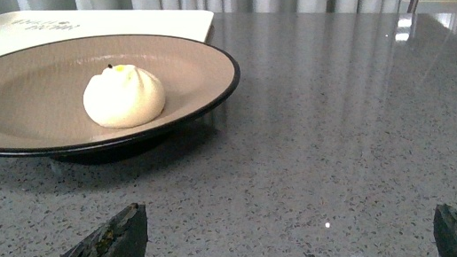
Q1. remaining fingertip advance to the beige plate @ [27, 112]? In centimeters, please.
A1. 17.8 cm

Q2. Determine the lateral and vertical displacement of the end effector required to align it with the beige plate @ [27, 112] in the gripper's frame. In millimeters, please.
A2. left by 191 mm / down by 56 mm

